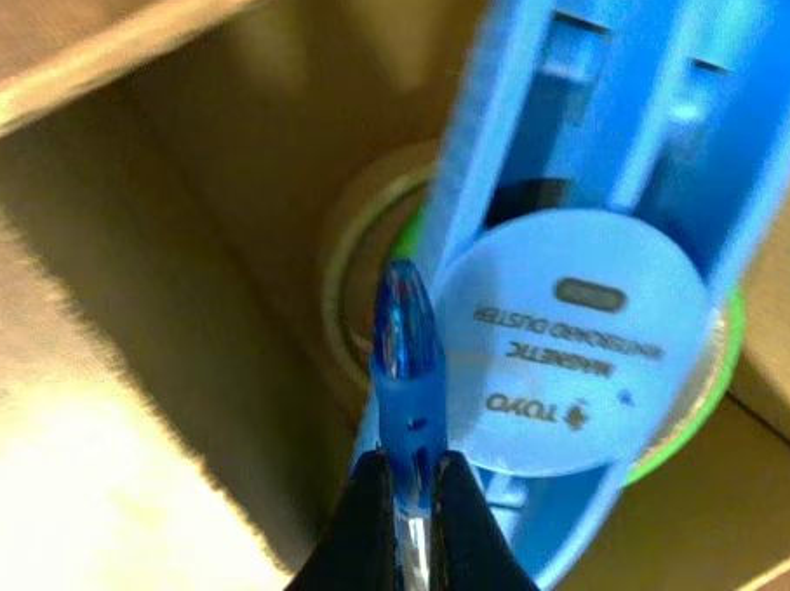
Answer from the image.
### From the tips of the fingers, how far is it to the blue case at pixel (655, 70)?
7.8 centimeters

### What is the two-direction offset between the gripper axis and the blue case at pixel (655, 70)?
3.9 centimeters right, 6.3 centimeters up

